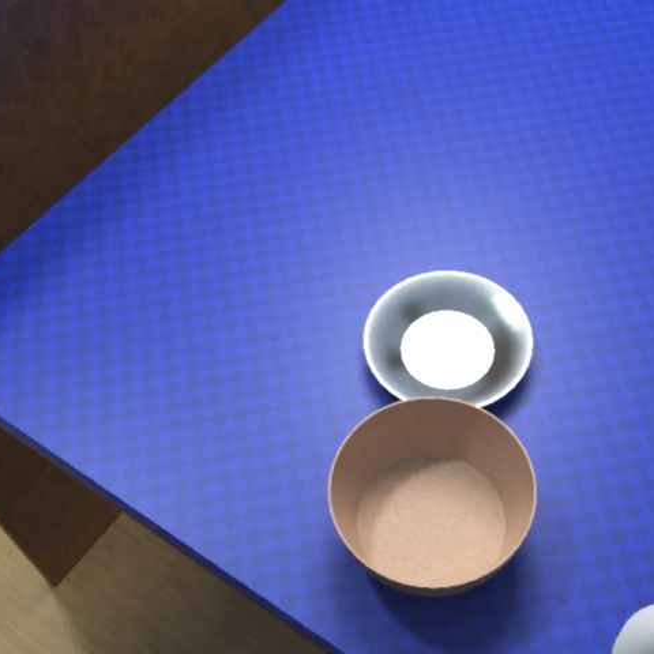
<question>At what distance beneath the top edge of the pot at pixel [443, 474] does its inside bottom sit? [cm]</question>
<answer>6.3 centimeters</answer>
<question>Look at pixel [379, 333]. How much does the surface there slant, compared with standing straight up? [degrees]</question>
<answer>59°</answer>
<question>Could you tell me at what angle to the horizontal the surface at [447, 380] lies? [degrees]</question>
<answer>1°</answer>
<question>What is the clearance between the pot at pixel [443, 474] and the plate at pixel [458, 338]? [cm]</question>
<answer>2.1 centimeters</answer>
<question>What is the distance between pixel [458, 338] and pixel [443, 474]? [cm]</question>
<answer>13.4 centimeters</answer>
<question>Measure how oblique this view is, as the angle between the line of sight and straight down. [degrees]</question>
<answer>35°</answer>
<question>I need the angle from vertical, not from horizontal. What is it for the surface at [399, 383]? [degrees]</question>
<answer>59°</answer>
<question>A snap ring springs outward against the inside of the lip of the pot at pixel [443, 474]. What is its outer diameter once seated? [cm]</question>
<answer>15.1 centimeters</answer>
